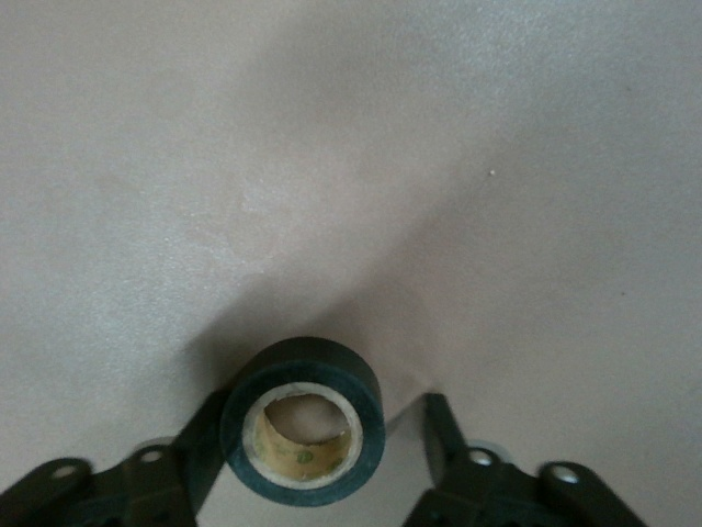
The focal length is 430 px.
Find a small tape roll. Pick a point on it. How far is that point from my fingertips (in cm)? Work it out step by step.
Where the fingertips would meet: at (327, 429), depth ≈ 16.4 cm
Small tape roll: at (291, 472), depth ≈ 13.6 cm
Forward = object depth - fingertip depth = 13.6 - 16.4 = -2.8 cm
Right of the fingertips ≈ -1.0 cm
Down from the fingertips ≈ 0.3 cm
Distance = √(forward² + right² + down²) = √((-2.8)² + (-1.0)² + 0.3²) = 3.0 cm
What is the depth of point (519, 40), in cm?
12.3
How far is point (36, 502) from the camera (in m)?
0.092
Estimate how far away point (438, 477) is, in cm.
12.5
